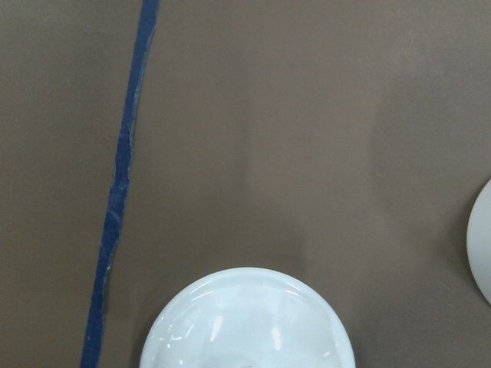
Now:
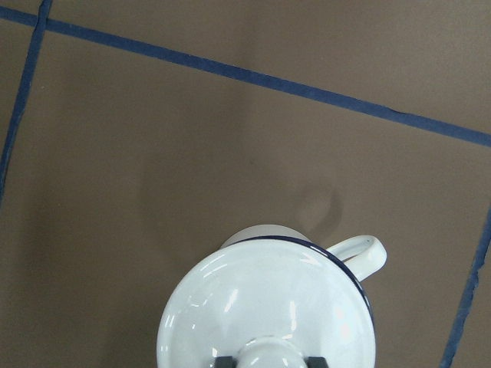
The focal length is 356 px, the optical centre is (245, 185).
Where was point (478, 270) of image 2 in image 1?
out of view
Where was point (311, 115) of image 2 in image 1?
out of view
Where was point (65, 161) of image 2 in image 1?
[227, 96]
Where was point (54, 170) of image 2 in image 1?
[211, 111]
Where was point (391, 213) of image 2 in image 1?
out of view
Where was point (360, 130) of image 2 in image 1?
out of view
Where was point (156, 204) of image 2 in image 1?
[372, 144]
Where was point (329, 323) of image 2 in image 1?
out of view
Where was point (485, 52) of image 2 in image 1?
out of view
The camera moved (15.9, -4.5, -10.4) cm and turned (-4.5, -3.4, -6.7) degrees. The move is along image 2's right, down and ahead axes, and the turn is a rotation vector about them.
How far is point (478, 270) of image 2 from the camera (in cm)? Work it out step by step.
In image 1: out of view, so can't triangulate
Depth ≈ 28.6 cm
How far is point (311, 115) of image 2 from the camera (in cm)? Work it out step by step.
In image 1: out of view, so can't triangulate
Depth ≈ 28.7 cm
